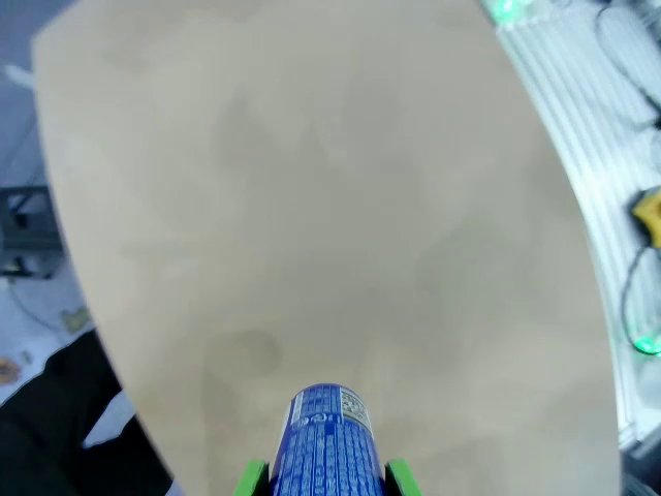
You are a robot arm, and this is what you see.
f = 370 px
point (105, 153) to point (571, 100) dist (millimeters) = 491
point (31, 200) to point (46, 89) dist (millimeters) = 1170
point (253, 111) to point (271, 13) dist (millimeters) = 98
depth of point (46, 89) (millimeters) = 307
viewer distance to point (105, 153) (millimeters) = 314
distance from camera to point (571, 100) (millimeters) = 326
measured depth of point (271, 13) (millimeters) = 291
